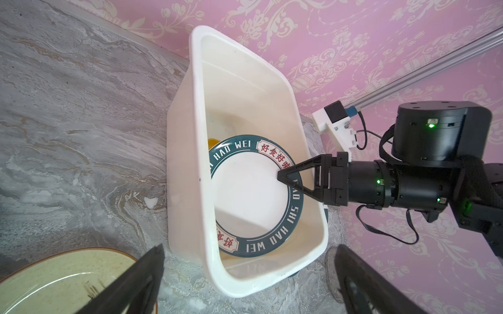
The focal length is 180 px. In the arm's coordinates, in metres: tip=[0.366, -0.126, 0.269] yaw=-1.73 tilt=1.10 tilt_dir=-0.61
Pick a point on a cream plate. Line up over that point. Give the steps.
Cream plate: pixel (55, 286)
Going straight down, the gripper lands at: (137, 253)
Offset right in the image ≈ -0.078 m
Offset up in the image ≈ -0.031 m
Image right, in the arm's axes = (cos(yaw), sin(yaw)) = (cos(-1.73), sin(-1.73)) = (-0.159, -0.987)
Image up, in the arm's axes = (-sin(yaw), cos(yaw)) = (0.987, -0.159)
Move = offset right · image right + offset up · image up = -0.078 · (-0.159, -0.987) + (-0.031) · (0.987, -0.159) = (-0.018, 0.082) m
New position = tip + move = (0.366, -0.126) + (-0.018, 0.082) = (0.348, -0.044) m
Distance to move = √((-0.018)² + 0.082²) = 0.084 m
Lined up before the move (within 0.02 m)? 0.084 ≥ 0.02, so no
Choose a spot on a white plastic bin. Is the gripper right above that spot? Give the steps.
White plastic bin: pixel (234, 97)
Going straight down, the gripper lands at: (137, 253)
Offset right in the image ≈ 0.103 m
Offset up in the image ≈ 0.286 m
Image right, in the arm's axes = (cos(yaw), sin(yaw)) = (cos(-1.73), sin(-1.73)) = (-0.159, -0.987)
Image up, in the arm's axes = (-sin(yaw), cos(yaw)) = (0.987, -0.159)
Move = offset right · image right + offset up · image up = 0.103 · (-0.159, -0.987) + 0.286 · (0.987, -0.159) = (0.266, -0.147) m
New position = tip + move = (0.366, -0.126) + (0.266, -0.147) = (0.632, -0.273) m
Distance to move = √(0.266² + (-0.147)²) = 0.304 m
Lined up (within 0.02 m)? 0.304 ≥ 0.02, so no
